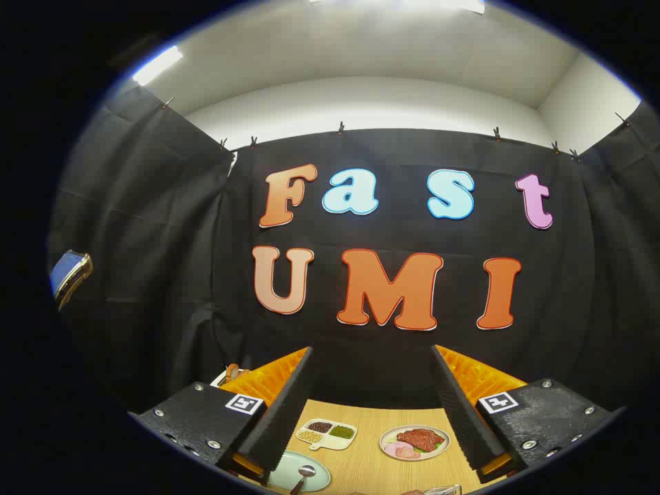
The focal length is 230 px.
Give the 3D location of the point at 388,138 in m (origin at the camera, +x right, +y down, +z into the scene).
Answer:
(0.224, -0.542, 0.841)

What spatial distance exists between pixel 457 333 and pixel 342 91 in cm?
154.6

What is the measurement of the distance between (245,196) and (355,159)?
55.2 centimetres

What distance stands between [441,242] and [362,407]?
2.598 ft

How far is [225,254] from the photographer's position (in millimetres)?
995

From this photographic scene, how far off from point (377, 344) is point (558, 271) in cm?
75.6

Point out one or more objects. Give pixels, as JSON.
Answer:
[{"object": "plate", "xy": [319, 474]}]

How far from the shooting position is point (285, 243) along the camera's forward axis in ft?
2.96

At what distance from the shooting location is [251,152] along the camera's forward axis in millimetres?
1099

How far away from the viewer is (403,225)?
29.17 inches

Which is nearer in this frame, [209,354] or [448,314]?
[448,314]

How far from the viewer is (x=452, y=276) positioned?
65.3cm

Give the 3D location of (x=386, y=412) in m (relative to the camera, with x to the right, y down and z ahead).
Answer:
(0.162, 0.674, 0.577)

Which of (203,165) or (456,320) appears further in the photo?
(203,165)

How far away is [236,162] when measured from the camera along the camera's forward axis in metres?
1.12

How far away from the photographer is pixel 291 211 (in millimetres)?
919

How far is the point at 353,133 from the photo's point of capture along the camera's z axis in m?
0.90

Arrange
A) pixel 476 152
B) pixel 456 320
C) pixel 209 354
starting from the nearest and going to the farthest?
pixel 456 320
pixel 476 152
pixel 209 354
